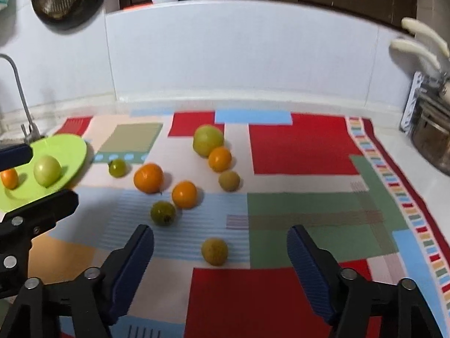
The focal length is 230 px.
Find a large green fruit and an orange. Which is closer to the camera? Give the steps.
Large green fruit: pixel (207, 136), depth ≈ 33.7 cm
Orange: pixel (147, 179), depth ≈ 27.8 cm
Comparison: 27.8 < 33.7
Closer: orange
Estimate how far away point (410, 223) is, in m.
0.232
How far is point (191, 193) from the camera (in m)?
0.264
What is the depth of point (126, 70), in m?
0.443
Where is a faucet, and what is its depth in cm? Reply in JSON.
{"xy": [31, 136], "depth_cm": 41.5}
